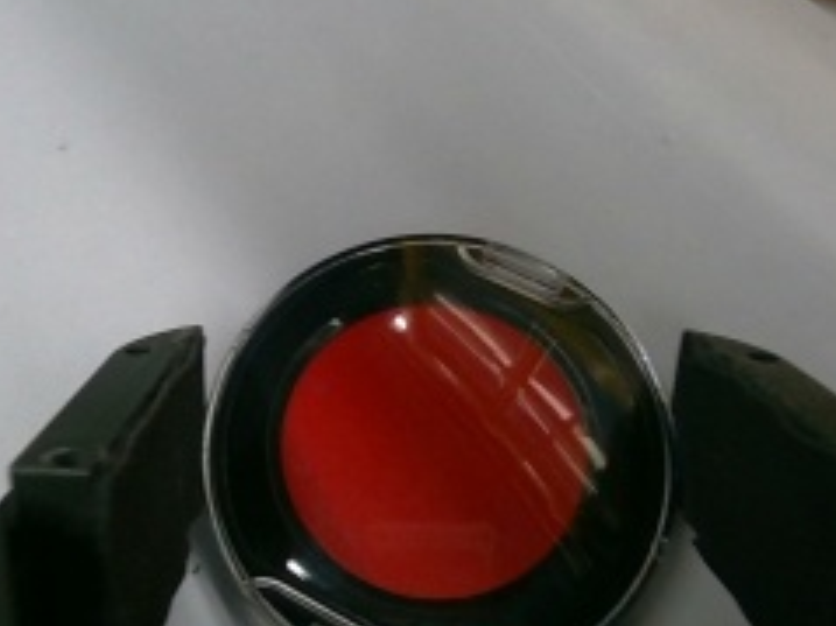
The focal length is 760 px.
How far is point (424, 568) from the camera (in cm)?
9.5
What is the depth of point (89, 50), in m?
0.143
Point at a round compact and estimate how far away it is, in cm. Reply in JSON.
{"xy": [438, 435], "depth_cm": 10.1}
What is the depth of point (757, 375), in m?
0.076
